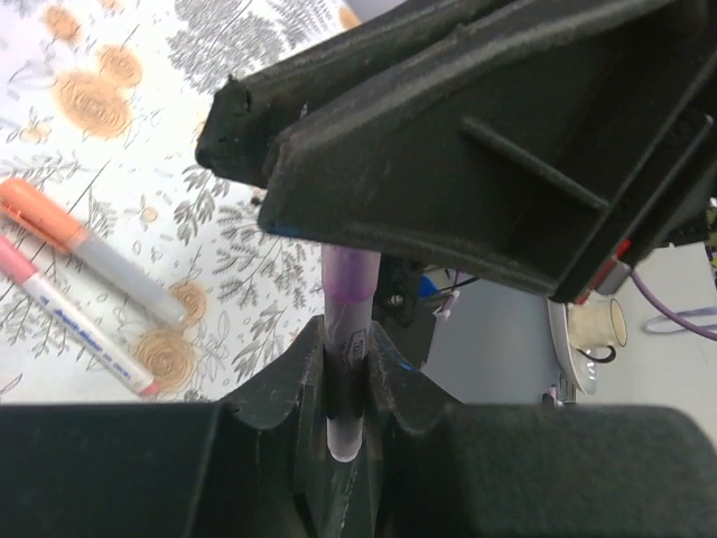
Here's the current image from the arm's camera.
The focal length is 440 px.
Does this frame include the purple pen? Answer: yes
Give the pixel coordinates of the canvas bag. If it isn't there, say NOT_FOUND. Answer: NOT_FOUND
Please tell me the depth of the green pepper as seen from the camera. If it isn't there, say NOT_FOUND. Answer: NOT_FOUND
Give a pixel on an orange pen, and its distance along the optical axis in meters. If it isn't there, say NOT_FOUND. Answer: (90, 252), 0.244 m
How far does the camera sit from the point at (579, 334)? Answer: about 0.804 m
